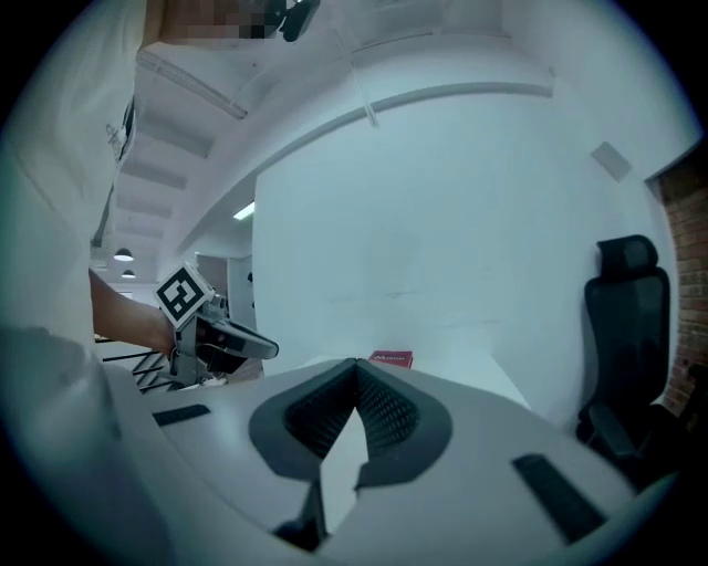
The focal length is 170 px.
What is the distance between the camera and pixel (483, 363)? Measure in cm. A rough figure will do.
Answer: around 49 centimetres
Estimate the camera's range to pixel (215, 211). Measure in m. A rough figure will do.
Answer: around 1.60 metres
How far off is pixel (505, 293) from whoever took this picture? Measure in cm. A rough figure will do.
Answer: around 51 centimetres
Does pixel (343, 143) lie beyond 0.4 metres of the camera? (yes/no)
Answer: yes
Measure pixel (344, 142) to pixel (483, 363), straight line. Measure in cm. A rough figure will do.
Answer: around 129 centimetres
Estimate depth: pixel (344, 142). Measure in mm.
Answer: around 829 millimetres
